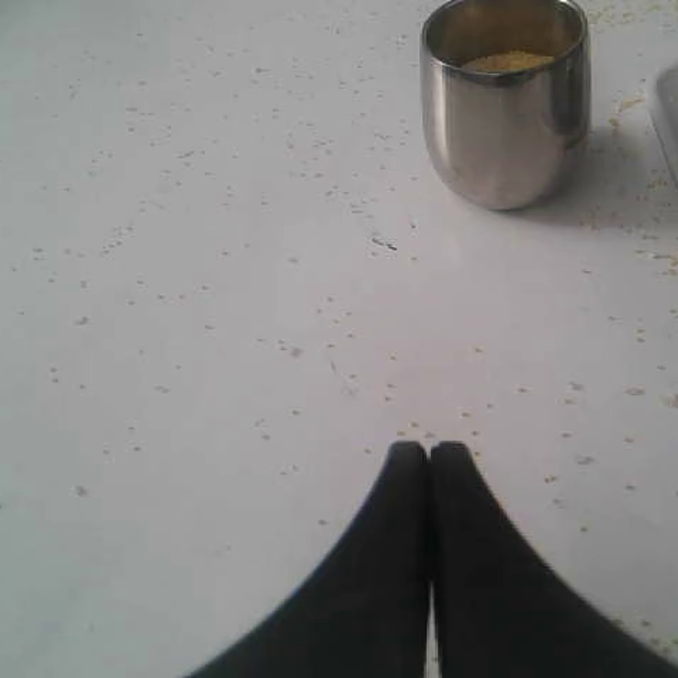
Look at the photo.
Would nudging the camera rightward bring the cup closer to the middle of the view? yes
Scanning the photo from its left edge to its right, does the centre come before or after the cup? before
